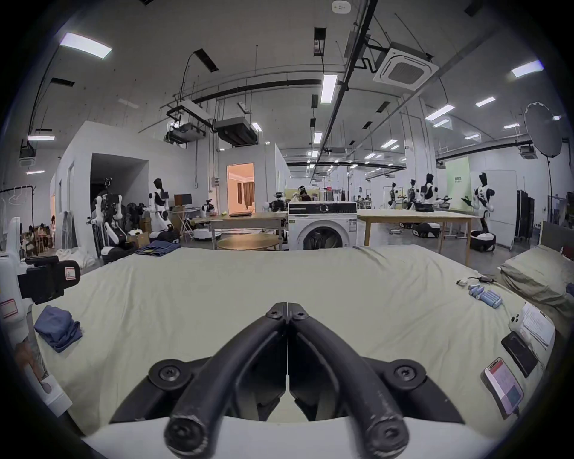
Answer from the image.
Q: What's the range from the camera to the point at (290,213)?
Options: 0.64m | 6.58m | 3.03m | 1.40m
A: 1.40m
Q: Check whether the distance from the camera to the point at (376,284) is below 0.42m.
Options: No | Yes
A: No
Q: Which has the lower depth value, the point at (251,159) or the point at (378,273)?
Options: the point at (378,273) | the point at (251,159)
A: the point at (378,273)
Q: From the camera's point of view, is the point at (337,310) more than 0.88m away?
Options: Yes | No
A: No
